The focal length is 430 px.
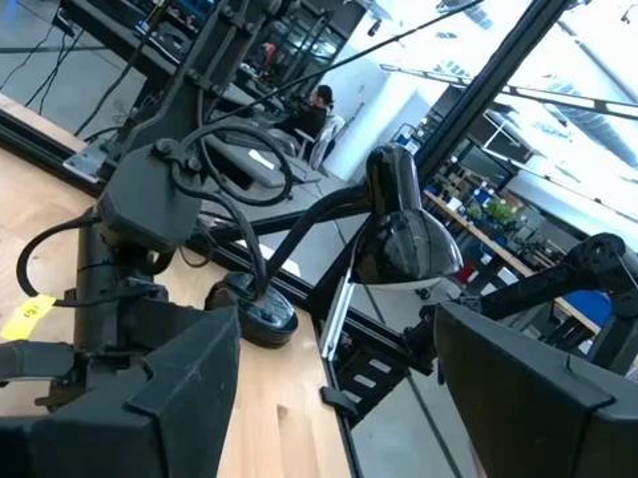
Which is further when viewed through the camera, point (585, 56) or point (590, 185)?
point (590, 185)

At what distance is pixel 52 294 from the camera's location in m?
0.396

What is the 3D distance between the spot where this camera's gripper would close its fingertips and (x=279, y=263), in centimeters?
49.7

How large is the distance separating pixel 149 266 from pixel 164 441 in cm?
26.9

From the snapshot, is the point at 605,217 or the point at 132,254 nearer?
the point at 132,254

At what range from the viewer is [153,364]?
0.236ft

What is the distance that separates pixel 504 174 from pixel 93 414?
5.943 m

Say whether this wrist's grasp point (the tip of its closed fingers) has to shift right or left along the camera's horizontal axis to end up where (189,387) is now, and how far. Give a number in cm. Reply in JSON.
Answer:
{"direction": "left", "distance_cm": 2.5}

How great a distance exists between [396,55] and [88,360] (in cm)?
543.0

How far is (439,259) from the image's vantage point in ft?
1.533

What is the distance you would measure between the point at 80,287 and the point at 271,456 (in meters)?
0.241

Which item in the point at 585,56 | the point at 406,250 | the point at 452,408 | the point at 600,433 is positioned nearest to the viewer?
the point at 600,433

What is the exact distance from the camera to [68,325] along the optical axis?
0.376 meters

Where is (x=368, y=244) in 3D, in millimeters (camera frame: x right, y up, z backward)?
(56, -7, -496)

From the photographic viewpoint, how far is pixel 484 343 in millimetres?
84

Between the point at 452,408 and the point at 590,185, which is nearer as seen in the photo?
the point at 452,408

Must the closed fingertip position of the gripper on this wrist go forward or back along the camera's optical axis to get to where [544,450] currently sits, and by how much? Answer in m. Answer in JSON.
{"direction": "back", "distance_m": 0.041}

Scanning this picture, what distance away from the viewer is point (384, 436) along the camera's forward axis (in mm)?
2075

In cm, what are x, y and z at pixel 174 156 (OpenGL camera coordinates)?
(-9.7, 5.6, -28.4)

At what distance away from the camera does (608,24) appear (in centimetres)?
362.8

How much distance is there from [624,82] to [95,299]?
468.1 cm

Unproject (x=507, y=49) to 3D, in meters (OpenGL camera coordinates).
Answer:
(0.261, 0.263, -0.613)

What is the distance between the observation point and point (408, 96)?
16.780ft

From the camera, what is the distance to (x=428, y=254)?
1.537 ft

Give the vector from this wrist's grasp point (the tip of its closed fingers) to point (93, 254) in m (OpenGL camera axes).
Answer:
(-0.163, 0.009, -0.184)

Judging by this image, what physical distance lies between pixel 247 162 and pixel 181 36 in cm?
45.7

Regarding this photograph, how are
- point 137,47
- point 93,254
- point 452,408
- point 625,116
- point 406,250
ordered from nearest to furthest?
point 93,254, point 406,250, point 137,47, point 452,408, point 625,116
